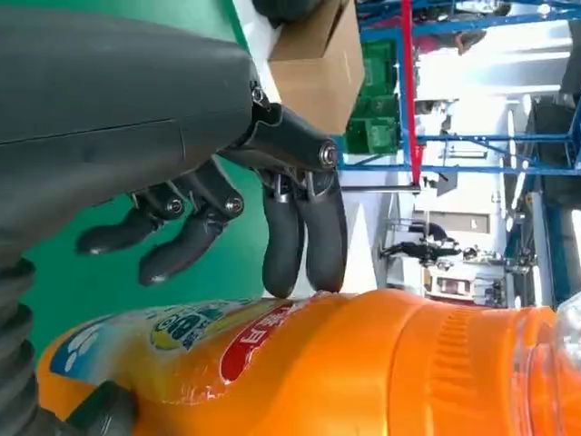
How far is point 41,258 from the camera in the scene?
0.351 meters

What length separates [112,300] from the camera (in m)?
0.437

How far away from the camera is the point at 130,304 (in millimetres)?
465

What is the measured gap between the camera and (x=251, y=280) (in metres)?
0.781

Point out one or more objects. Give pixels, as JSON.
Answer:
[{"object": "bottle", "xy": [365, 364]}]

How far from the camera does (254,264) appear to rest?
0.788 m
